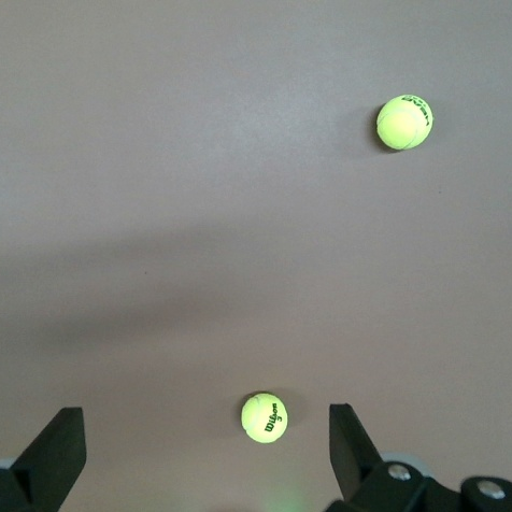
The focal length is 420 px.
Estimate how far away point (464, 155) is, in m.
0.57
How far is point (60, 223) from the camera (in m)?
0.58
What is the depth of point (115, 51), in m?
0.53
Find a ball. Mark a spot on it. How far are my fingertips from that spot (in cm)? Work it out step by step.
Where the fingertips would meet: pixel (207, 411), depth ≈ 16.4 cm
Ball: pixel (264, 416), depth ≈ 59.1 cm
Forward = object depth − fingertip depth = 59.1 − 16.4 = 42.7 cm
Right of the fingertips ≈ 5.2 cm
Down from the fingertips ≈ 16.4 cm
Straight-line distance = √(forward² + right² + down²) = √(42.7² + 5.2² + 16.4²) = 46.0 cm
